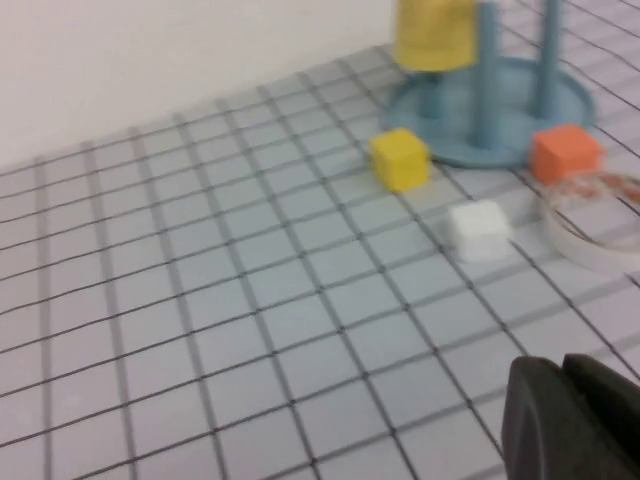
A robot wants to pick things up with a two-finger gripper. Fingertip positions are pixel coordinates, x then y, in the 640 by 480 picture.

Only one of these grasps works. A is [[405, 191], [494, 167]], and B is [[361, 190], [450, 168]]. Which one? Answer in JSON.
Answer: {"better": "B", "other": "finger_hits_object"}

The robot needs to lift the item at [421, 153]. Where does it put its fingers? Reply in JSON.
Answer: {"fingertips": [[361, 185], [431, 155]]}

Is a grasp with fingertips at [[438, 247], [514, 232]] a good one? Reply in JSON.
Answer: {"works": true}

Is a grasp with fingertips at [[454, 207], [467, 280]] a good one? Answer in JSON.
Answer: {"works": true}

